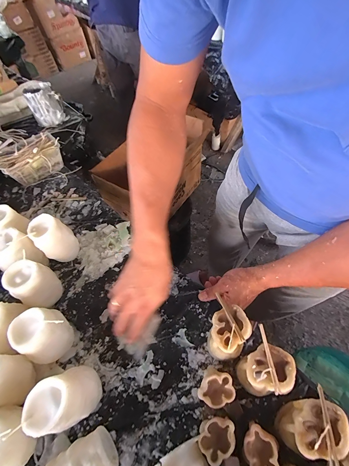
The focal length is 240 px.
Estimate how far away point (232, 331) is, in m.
0.37
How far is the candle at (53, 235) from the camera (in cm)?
52.8
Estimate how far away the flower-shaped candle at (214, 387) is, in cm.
37.1
